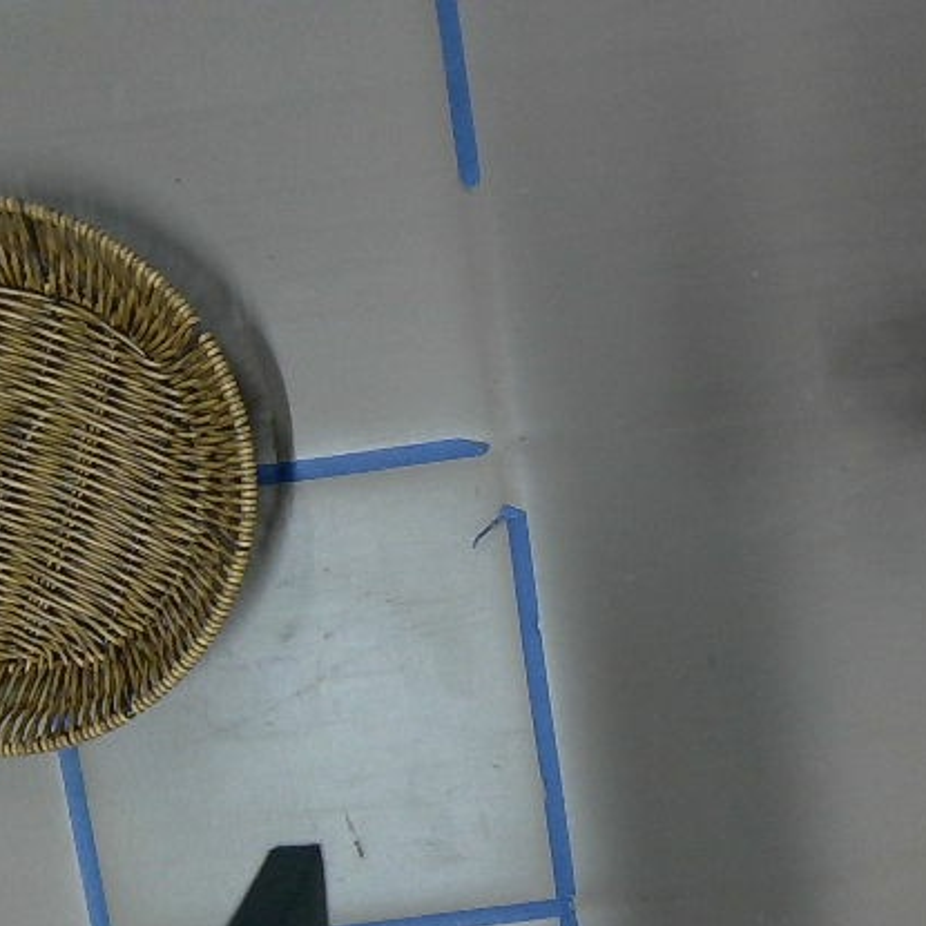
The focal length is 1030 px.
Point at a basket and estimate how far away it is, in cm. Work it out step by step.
Pixel: (5, 355)
Endpoints: (35, 206), (35, 750)
Span in pixels = 750 − 206 = 544 px
True span ≈ 24.2 cm
Distance = focal length × true span ÷ span in pixels = 1030 × 24.2 ÷ 544 = 45.8 cm
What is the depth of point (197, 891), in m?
0.518
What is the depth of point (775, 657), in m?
0.508
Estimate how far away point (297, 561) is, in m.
0.501
